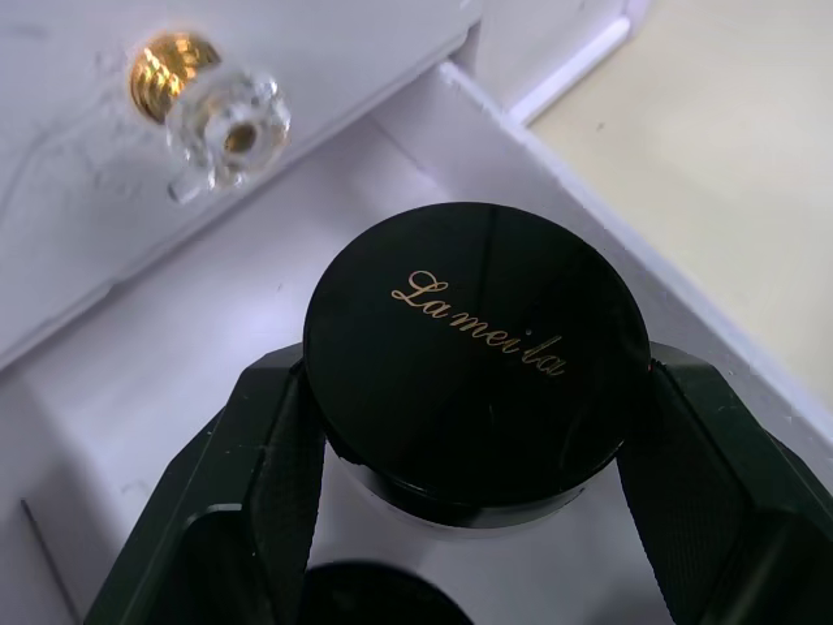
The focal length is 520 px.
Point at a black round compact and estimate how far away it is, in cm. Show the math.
Pixel: (478, 357)
Edges: (354, 240), (590, 477)
Apparent size = sqrt((590 - 354)^2 + (477 - 240)^2) = 334 px
Actual size ≈ 5.1 cm
Distance = focal length * actual size / apparent size = 520 * 5.1 / 334 = 7.9 cm
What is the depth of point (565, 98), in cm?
21.1
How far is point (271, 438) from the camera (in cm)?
6.5
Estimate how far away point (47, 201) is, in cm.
7.3
